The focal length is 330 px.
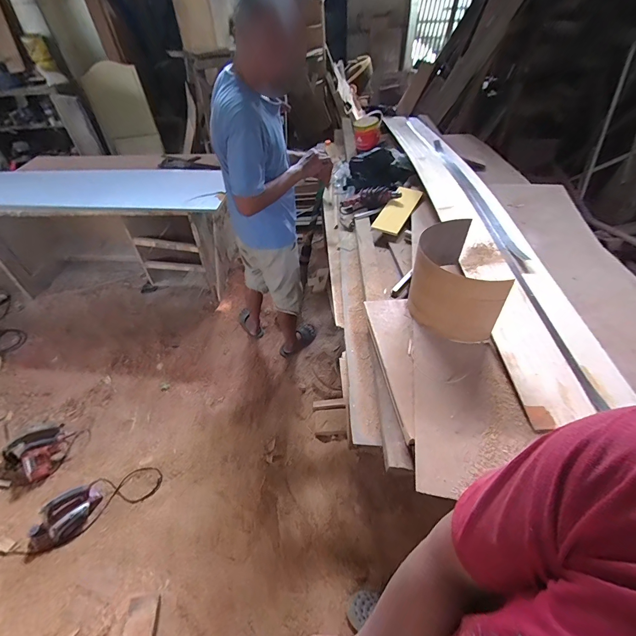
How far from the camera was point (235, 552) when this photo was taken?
1.343 meters

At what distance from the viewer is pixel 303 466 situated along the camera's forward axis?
160.0 cm

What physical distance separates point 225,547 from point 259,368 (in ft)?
2.874

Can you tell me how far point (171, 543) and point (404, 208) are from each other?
174.3 cm

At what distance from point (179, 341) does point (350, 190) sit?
1.399 m

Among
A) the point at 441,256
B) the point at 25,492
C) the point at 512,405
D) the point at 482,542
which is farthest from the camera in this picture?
the point at 25,492

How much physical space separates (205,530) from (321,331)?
116.8 centimetres

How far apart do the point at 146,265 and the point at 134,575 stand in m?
1.656

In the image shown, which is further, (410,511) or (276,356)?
(276,356)

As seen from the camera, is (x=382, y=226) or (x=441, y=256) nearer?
(x=441, y=256)

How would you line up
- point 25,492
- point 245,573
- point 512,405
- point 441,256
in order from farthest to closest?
1. point 25,492
2. point 245,573
3. point 441,256
4. point 512,405

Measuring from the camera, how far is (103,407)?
1844 millimetres

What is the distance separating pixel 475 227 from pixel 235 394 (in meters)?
1.445

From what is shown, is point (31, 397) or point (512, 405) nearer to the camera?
point (512, 405)

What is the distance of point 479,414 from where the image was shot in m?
0.819

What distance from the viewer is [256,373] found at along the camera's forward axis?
1.941 m

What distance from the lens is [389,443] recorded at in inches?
31.66

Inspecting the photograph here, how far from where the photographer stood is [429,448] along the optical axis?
76.5 centimetres

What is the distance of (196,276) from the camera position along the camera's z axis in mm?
2253

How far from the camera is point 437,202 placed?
1380 mm

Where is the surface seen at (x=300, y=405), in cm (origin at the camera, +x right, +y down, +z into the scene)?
(-9.7, 48.0, 182.1)

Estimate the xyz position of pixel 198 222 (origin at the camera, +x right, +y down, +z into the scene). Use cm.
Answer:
(-71.7, -57.2, 199.1)

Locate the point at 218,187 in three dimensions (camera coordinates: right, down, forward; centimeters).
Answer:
(-57.9, -75.8, 193.3)
